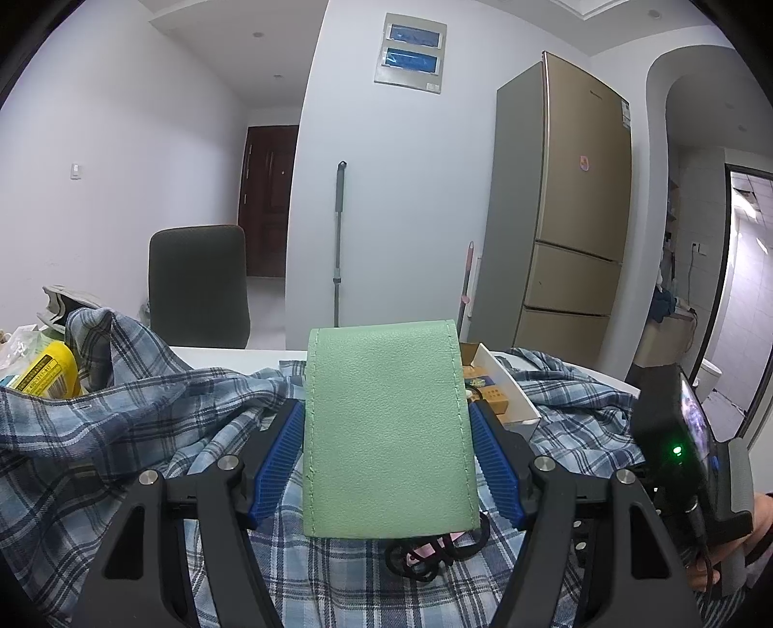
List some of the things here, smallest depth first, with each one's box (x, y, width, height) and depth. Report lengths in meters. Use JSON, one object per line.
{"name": "white cardboard box", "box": [471, 343, 70, 98], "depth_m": 0.314}
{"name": "small orange box", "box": [480, 386, 29, 28], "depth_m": 0.341}
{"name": "dark gray chair", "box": [148, 225, 102, 124], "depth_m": 0.867}
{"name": "gold refrigerator", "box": [468, 52, 163, 316], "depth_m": 0.966}
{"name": "brown wooden door", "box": [239, 126, 59, 151], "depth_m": 3.279}

